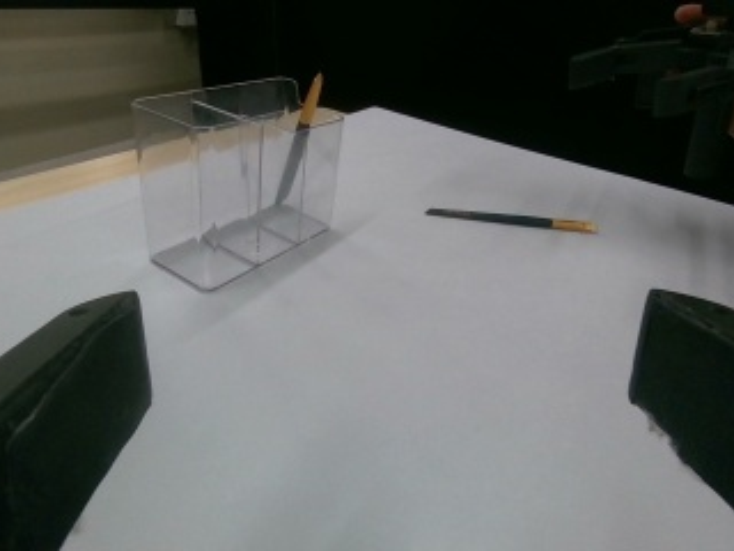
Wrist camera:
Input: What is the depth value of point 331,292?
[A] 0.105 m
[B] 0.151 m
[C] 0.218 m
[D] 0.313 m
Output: D
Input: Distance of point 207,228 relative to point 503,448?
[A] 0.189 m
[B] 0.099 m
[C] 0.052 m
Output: A
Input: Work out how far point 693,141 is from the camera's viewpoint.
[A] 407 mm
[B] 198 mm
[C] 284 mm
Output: A
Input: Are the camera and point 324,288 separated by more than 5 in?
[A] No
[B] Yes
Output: B
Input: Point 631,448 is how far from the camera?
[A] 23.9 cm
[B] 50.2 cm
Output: A
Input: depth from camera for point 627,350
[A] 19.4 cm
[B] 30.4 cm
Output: B
